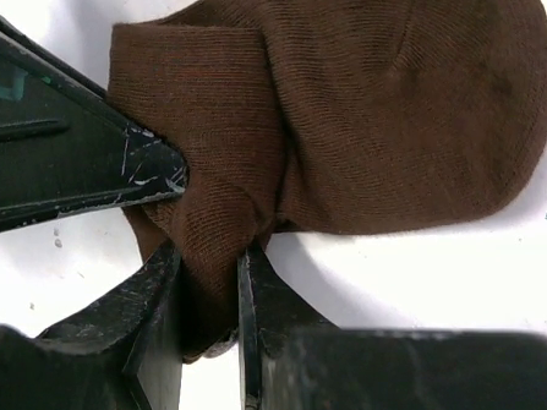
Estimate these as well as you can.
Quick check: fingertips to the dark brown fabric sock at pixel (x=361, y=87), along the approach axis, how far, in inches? 0.7
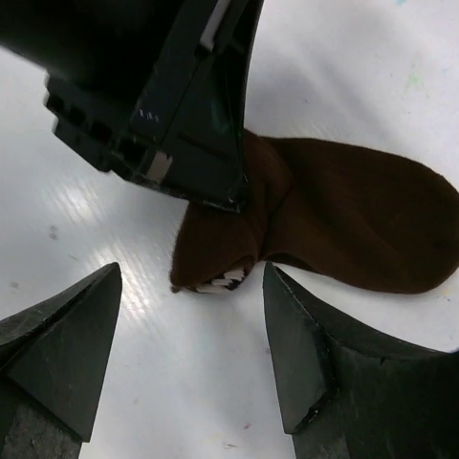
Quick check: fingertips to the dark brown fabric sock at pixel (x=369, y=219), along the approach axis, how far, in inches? 2.2
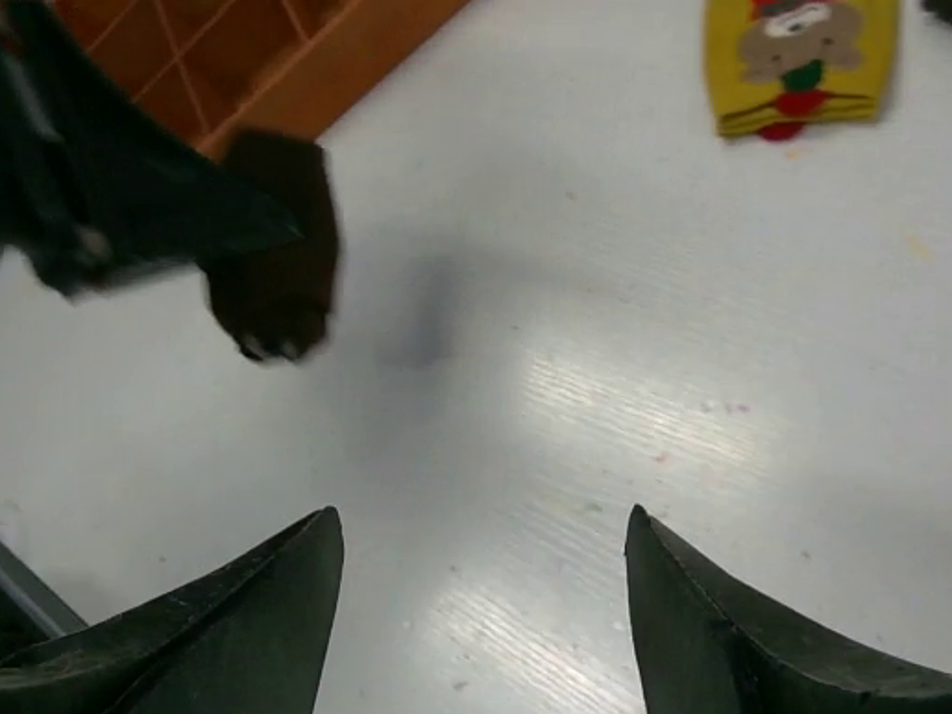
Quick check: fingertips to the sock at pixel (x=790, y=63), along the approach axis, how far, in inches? 10.2
